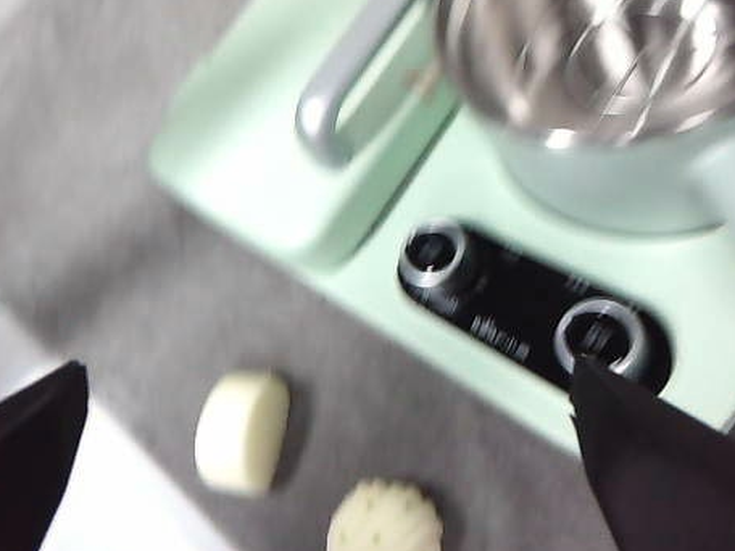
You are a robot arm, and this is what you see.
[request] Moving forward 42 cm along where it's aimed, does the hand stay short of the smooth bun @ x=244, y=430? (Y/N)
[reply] N
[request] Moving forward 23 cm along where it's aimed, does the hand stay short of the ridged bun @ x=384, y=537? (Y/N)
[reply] N
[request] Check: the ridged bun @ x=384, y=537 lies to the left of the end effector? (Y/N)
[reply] N
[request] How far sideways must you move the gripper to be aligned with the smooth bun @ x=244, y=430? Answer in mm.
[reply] 46 to the left
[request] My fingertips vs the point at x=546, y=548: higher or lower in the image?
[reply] higher
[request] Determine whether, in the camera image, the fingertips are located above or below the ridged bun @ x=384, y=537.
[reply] above
